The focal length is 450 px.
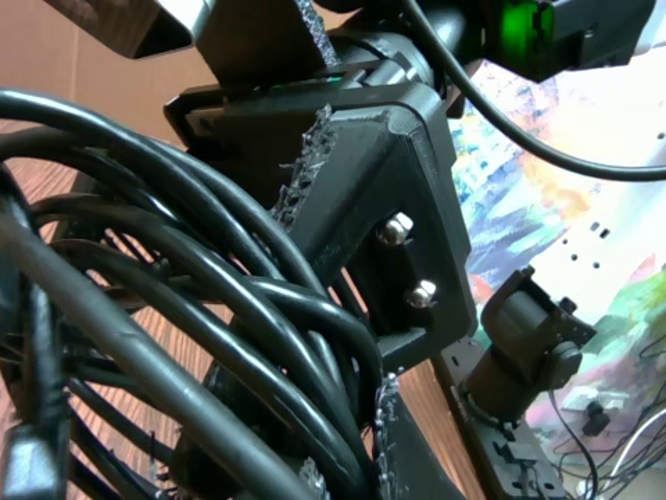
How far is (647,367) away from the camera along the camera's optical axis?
1.402m

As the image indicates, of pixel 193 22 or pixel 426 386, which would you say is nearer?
pixel 193 22

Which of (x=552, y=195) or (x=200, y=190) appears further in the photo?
(x=552, y=195)

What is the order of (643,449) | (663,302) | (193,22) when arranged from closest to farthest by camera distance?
(193,22)
(643,449)
(663,302)

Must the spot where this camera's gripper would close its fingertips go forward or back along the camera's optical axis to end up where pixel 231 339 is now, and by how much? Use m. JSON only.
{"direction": "back", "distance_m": 0.020}

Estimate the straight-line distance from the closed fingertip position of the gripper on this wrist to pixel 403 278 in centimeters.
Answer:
3.2

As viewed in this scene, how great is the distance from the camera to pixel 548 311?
14.40 inches

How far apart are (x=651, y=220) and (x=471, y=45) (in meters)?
0.251

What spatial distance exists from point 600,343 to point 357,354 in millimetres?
1520

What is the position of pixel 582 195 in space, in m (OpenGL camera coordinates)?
(0.567, 0.125, -0.991)

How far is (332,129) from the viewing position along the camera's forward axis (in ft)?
0.318

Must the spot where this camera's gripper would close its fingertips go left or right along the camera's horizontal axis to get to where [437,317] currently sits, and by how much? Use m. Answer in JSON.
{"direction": "right", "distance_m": 0.022}

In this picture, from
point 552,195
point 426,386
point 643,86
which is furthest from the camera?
point 552,195

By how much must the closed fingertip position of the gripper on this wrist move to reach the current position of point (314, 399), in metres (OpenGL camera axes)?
(-0.008, 0.009, 0.021)

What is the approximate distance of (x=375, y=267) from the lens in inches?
4.33

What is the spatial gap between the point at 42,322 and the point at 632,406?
1866 millimetres

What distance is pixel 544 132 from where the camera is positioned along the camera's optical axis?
3.016 feet

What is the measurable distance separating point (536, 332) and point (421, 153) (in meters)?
0.325

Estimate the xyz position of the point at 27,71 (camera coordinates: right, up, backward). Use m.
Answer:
(-0.485, 0.284, -0.741)

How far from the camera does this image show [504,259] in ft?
3.520

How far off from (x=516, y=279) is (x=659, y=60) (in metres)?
0.778

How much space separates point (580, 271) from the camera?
35.5 centimetres

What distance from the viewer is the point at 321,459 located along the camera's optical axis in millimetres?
71

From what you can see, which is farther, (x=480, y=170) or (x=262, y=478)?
(x=480, y=170)

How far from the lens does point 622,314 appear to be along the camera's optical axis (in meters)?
1.279

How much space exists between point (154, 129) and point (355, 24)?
2.391ft

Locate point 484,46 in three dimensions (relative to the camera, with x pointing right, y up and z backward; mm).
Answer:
(67, 90, -195)
